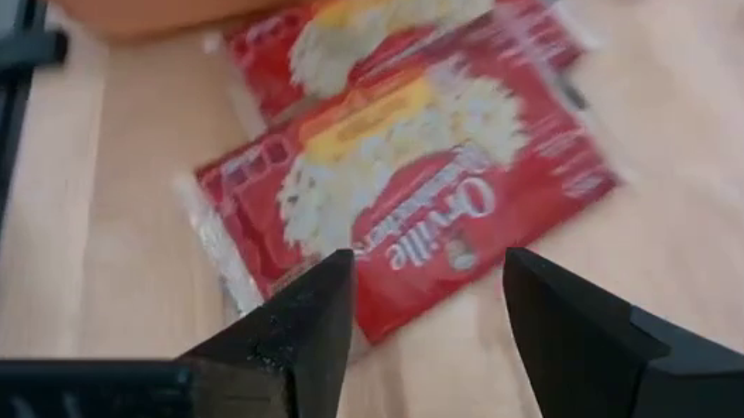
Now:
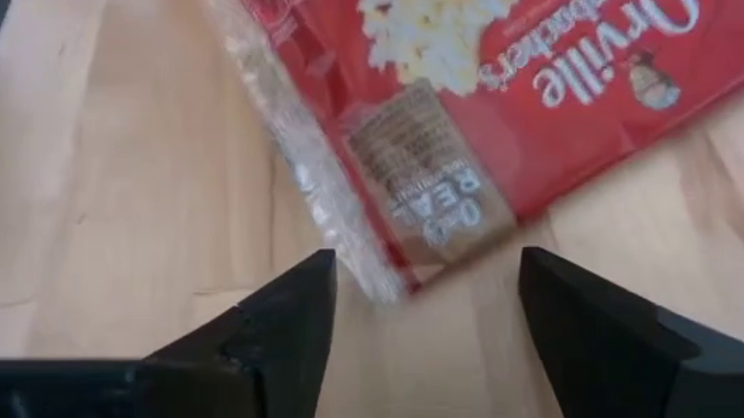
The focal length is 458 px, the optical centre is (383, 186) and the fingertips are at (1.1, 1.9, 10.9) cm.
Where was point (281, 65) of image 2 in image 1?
[227, 235]
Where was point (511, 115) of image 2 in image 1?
[371, 276]
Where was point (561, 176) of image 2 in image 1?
[399, 315]
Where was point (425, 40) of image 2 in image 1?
[319, 223]
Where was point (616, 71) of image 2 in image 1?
[439, 244]
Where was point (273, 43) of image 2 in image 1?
[221, 219]
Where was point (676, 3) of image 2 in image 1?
[480, 195]
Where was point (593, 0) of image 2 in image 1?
[428, 193]
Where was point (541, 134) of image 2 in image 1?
[388, 289]
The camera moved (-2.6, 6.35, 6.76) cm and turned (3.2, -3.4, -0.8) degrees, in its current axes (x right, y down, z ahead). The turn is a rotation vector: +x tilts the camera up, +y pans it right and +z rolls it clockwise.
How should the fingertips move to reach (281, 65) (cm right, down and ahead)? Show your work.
In image 1: (227, 235)
Lens distortion: small
With the camera's turn undone = (227, 235) rotated by (-3.2, 3.4, 0.8) degrees = (255, 258)
Parallax in y = 258 − 65 = 193 px
Pixels from centre = 258 − 186 = 72 px
Depth = (focal length × move down − pixels from centre × move ahead) / parallax = (458 × 6.35 − 72 × 6.76) / 193 = (2908.3 − 486.72) / 193 = 2421.58 / 193 = 12.5 cm
Right of the camera = (x − centre x) × depth / focal length = (281 − 383) × 12.5 / 458 = -2.8 cm
Down from the camera = (y − centre y) × depth / focal length = (65 − 186) × 12.5 / 458 = -3.3 cm
From the fingertips = (right, down, depth) − fingertips = (-2.8, -3.3, 12.5) − (1.1, 1.9, 10.9) = (-3.9, -5.2, 1.6) cm
Would closing now pinch that exact spot? no
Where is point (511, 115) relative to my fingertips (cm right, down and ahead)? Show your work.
In image 1: (371, 276)
Lens distortion: small
With the camera's turn undone = (371, 276) rotated by (-3.2, 3.4, 0.8) degrees = (397, 303)
Parallax in y = 303 − 115 = 188 px
Pixels from centre = 303 − 186 = 117 px
Depth = (focal length × move down − pixels from centre × move ahead) / parallax = (458 × 6.35 − 117 × 6.76) / 188 = (2908.3 − 790.92) / 188 = 2117.38 / 188 = 11.3 cm
Right of the camera = (x − centre x) × depth / focal length = (511 − 383) × 11.3 / 458 = 3.2 cm
Down from the camera = (y − centre y) × depth / focal length = (115 − 186) × 11.3 / 458 = -1.8 cm
From the fingertips = (right, down, depth) − fingertips = (3.2, -1.8, 11.3) − (1.1, 1.9, 10.9) = (2.1, -3.7, 0.4) cm
Would closing now pinch that exact spot? no
